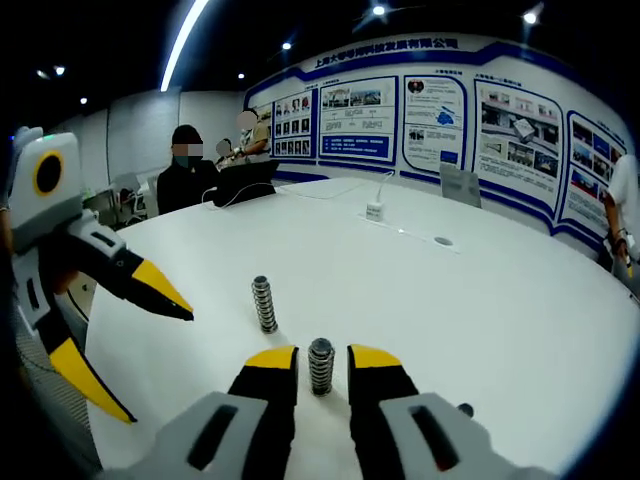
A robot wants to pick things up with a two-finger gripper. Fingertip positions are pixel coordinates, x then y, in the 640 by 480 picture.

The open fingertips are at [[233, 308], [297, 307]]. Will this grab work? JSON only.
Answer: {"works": true}

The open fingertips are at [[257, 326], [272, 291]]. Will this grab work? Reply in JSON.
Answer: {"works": true}

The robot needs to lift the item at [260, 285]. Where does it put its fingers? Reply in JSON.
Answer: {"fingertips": [[250, 304], [280, 309]]}

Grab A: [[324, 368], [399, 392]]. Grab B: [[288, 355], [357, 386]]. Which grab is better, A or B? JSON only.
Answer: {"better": "B", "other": "finger_hits_object"}

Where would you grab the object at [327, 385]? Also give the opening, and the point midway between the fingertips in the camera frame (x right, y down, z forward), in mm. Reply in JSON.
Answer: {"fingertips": [[293, 371], [348, 372]], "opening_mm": 36, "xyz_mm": [-2, 82, 121]}

